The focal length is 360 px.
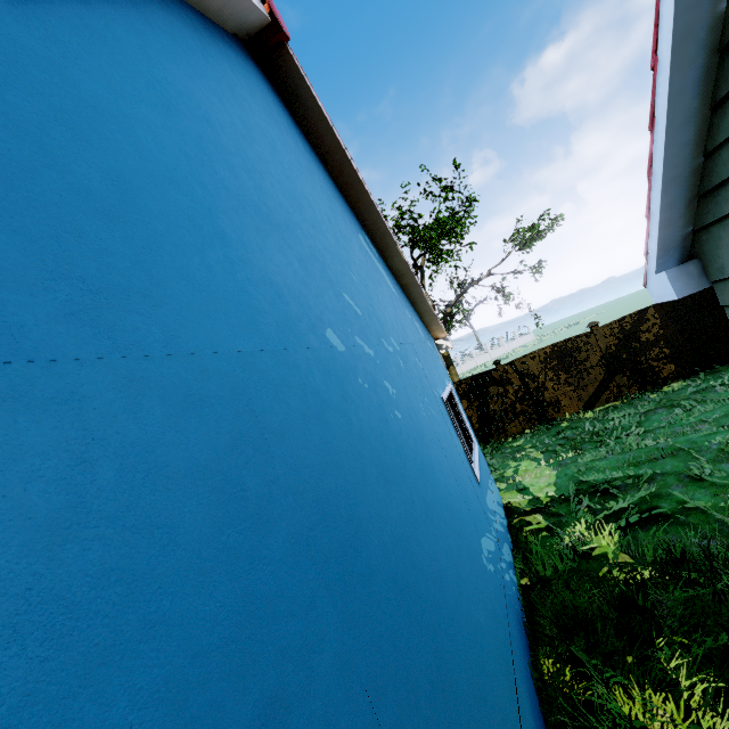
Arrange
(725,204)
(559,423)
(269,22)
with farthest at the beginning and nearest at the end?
(559,423) → (269,22) → (725,204)

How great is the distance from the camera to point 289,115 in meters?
3.76

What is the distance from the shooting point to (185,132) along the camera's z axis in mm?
1634

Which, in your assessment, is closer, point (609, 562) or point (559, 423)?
point (609, 562)

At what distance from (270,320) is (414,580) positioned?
1.56 metres

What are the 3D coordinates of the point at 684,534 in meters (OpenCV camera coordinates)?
(4.13, 2.20, 4.71)

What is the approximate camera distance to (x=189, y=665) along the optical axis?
76cm

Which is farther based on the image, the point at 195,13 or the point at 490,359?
the point at 490,359

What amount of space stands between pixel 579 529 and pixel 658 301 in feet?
13.2

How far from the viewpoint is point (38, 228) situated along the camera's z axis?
2.75 ft

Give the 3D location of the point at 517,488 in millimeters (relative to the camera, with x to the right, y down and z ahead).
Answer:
(3481, 2808, 8281)

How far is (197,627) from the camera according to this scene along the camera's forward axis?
81 centimetres

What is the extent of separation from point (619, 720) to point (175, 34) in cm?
595

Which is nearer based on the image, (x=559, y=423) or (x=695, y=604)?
(x=695, y=604)

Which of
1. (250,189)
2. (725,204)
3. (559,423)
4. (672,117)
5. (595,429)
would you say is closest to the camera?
(250,189)

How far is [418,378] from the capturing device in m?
4.47

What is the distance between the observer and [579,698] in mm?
3535

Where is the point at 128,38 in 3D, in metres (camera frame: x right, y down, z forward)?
(-0.98, -1.36, 1.51)

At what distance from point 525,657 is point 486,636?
1474mm

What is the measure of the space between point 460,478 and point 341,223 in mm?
3244

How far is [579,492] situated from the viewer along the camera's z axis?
6.89m

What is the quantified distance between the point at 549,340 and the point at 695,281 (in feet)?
157

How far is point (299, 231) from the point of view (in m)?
2.53
